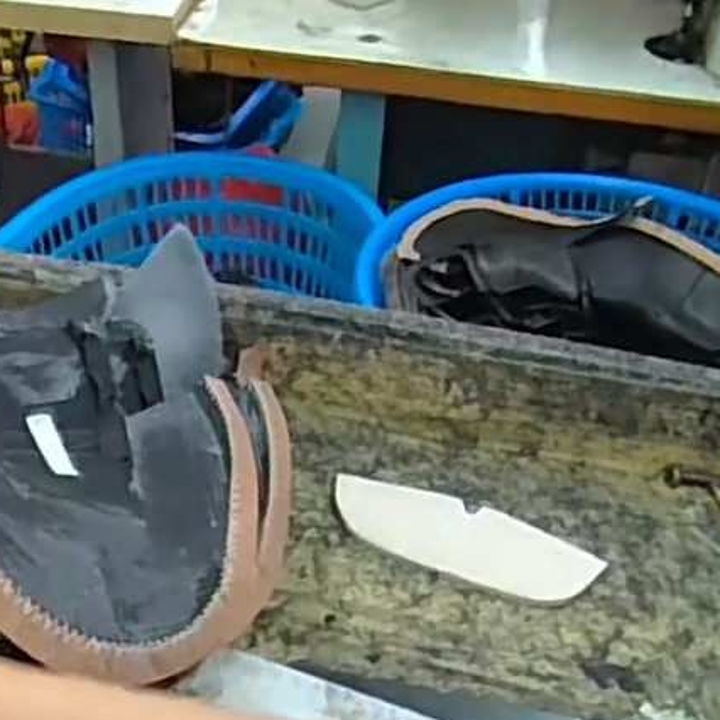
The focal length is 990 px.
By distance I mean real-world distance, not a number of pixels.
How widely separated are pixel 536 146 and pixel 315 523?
1.12 metres

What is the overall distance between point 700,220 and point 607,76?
0.705 ft

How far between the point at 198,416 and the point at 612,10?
3.465ft

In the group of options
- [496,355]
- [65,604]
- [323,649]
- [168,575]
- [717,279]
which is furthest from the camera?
[717,279]

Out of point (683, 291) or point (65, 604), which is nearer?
point (65, 604)

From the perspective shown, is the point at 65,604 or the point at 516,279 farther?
the point at 516,279

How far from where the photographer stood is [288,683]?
1.531 feet

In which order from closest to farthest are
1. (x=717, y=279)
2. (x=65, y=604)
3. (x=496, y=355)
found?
1. (x=65, y=604)
2. (x=496, y=355)
3. (x=717, y=279)

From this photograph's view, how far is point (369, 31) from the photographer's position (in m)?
1.26

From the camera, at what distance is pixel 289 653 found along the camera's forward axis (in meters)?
0.55

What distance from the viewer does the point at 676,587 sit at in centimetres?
60.4

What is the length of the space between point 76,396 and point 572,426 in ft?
1.06

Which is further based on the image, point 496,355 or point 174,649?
point 496,355

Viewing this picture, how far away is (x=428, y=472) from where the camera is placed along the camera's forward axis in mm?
661

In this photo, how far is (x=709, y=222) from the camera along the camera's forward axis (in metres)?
1.16

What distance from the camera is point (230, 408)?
1.937 feet

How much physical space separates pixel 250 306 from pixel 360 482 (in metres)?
0.14

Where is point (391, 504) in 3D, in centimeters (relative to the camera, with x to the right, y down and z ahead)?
(1.8, 9.0, 63.1)

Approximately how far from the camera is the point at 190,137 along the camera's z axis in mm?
1820

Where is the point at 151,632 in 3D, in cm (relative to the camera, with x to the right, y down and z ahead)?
(-9.3, 12.1, 44.1)

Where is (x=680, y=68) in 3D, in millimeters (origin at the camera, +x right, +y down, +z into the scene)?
(383, -353, 1213)

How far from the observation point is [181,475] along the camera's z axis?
0.53m

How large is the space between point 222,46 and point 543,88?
1.309 feet
